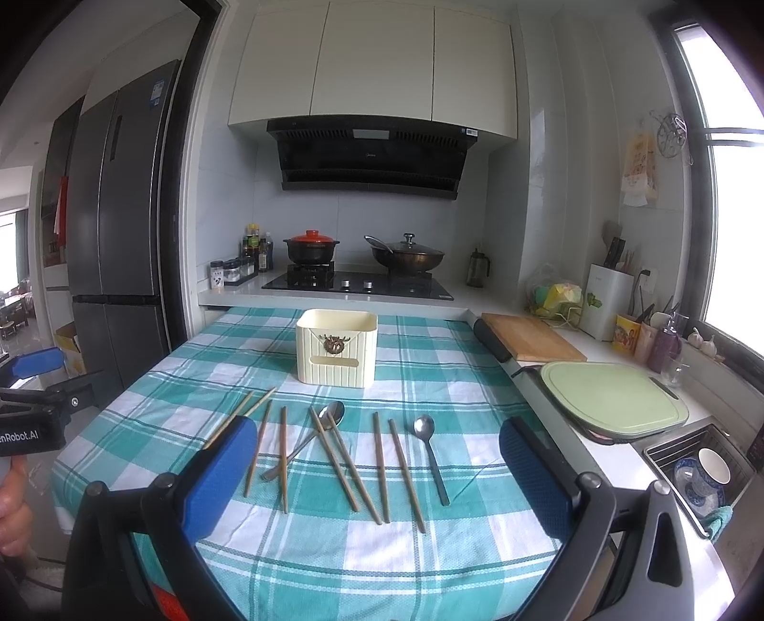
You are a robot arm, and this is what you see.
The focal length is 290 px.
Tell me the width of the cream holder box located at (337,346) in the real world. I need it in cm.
Approx. 15.7 centimetres

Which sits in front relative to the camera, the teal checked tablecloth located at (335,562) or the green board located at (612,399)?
The teal checked tablecloth

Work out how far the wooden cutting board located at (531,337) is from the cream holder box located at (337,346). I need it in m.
Approx. 0.522 metres

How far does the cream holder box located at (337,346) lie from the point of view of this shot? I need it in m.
Approx. 0.562 metres

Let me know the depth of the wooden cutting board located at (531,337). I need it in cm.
Approx. 72.4 centimetres

